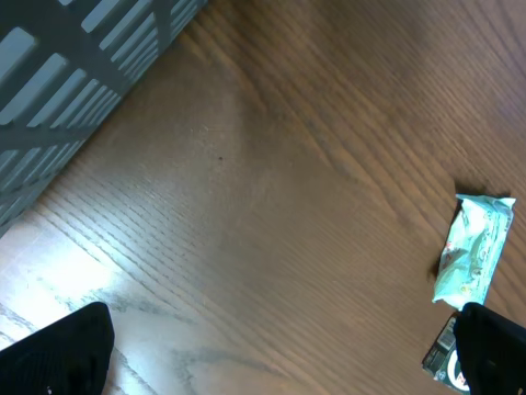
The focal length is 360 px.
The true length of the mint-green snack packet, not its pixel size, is 11.0 centimetres.
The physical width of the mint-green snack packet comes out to 5.0 centimetres.
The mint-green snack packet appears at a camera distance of 33.2 centimetres.
